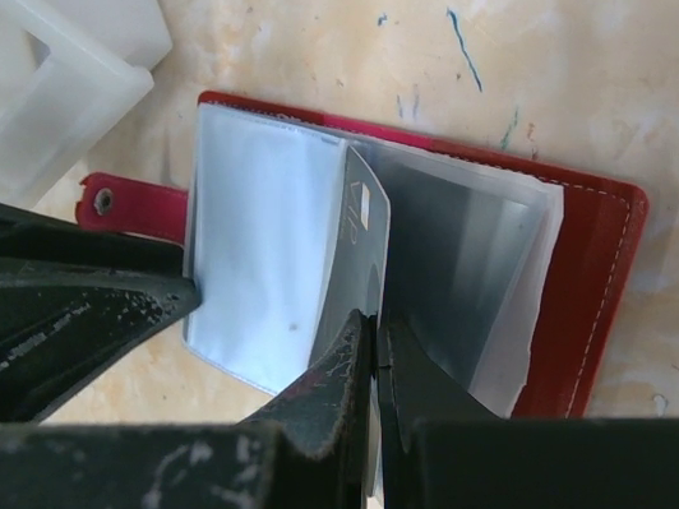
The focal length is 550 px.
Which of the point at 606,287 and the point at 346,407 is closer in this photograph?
the point at 346,407

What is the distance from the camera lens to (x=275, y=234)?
184 mm

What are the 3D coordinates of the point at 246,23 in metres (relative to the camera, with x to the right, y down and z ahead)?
(-0.032, -0.081, 0.196)

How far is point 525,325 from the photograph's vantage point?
0.134 meters

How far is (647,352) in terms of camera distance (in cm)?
12.7

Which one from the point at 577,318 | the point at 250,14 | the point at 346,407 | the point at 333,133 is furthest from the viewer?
the point at 250,14

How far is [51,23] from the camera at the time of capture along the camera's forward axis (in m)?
0.174

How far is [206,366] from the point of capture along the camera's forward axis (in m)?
0.238

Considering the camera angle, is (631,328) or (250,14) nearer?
(631,328)

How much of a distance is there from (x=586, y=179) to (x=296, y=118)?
98 mm

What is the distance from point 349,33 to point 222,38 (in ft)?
0.192

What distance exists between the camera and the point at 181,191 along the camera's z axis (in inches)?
8.56

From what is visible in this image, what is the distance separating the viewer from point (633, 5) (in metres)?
0.119

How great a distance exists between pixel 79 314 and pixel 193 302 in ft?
0.121

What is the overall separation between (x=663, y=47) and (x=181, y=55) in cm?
17.3

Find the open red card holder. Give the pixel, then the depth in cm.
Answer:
(589, 265), 13.0 cm

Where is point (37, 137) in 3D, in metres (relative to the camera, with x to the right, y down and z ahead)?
(-0.114, -0.045, 0.219)

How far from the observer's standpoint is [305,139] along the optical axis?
0.557ft
